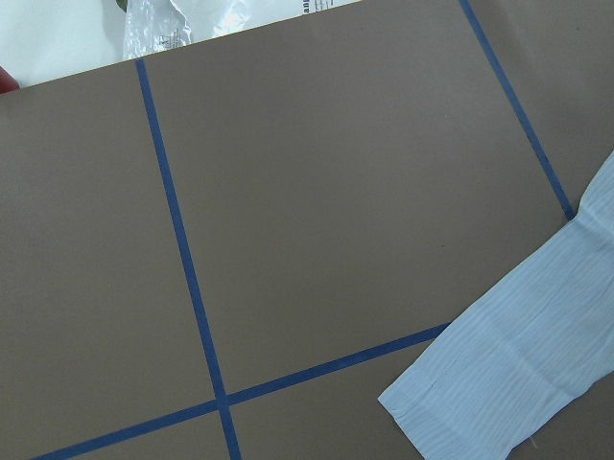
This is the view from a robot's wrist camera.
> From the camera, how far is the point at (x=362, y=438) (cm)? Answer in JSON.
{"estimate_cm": 41.2}
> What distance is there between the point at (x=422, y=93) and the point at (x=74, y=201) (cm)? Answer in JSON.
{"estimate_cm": 40.3}
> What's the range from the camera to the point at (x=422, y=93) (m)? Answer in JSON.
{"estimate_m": 0.513}
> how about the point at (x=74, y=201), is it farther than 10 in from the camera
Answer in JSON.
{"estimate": true}
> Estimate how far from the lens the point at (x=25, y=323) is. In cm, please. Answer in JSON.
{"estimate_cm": 43.8}
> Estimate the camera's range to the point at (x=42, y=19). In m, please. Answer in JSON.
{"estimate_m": 0.625}
